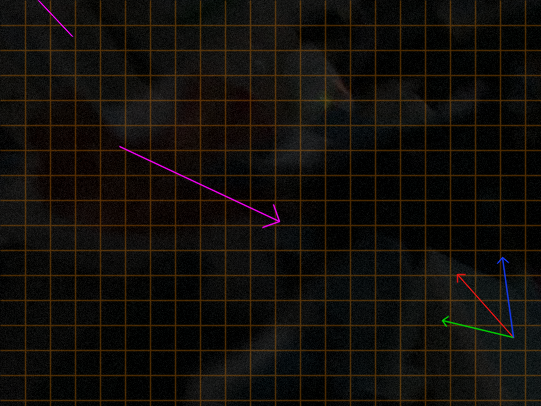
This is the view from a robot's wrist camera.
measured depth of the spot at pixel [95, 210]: 28 cm
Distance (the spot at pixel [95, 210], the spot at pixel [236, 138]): 7 cm
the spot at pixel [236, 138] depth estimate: 28 cm
